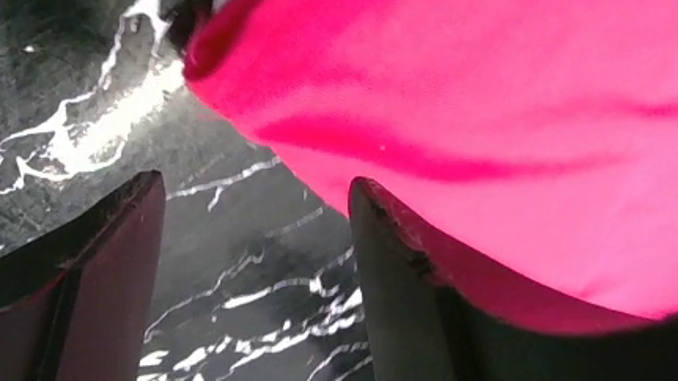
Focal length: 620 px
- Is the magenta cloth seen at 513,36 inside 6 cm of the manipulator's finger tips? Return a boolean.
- False
